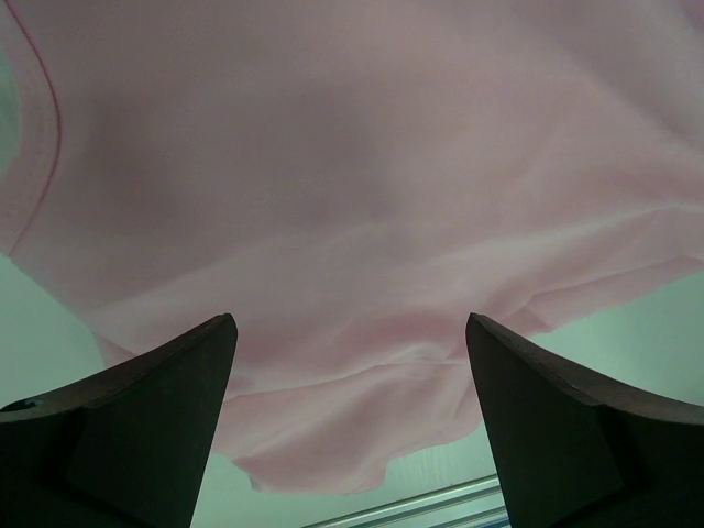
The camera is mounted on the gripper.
Query: The spot at x=575, y=157 — depth in mm? Reply in plain English.
Result: It's about 185 millimetres away.
Query: Would the spot at x=85, y=414 be farther from the viewpoint than the spot at x=411, y=185?
Result: no
Query: From where the camera sits, does the spot at x=397, y=513 lie nearer than the spot at x=136, y=194?
Result: no
Query: From the spot at x=136, y=194, how far is the spot at x=85, y=414 in mm? Reply in plain English.
Result: The distance is about 110 millimetres.
Query: Tell me the distance from the viewpoint to the spot at x=388, y=509. Use mm. Reply in plain English.
Result: Depth: 298 millimetres.
